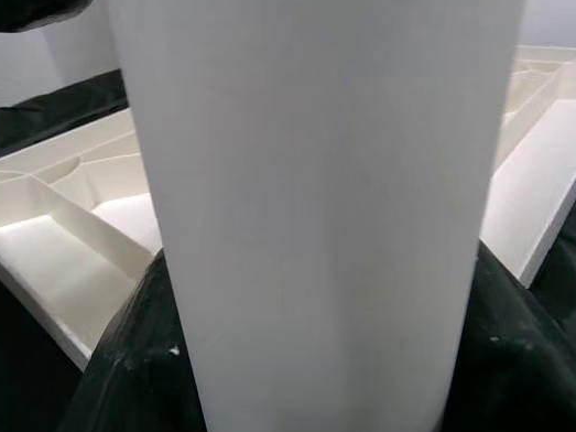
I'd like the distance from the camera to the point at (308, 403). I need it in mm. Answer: Looks like 59 millimetres.
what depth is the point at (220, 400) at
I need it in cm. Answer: That's 6.1 centimetres.
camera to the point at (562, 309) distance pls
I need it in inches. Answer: Its depth is about 7.7 inches.
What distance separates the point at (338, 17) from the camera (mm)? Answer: It's 43 millimetres away.
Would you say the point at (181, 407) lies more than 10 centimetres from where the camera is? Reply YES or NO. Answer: NO.
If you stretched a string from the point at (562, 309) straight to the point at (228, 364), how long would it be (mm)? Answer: approx 188 millimetres
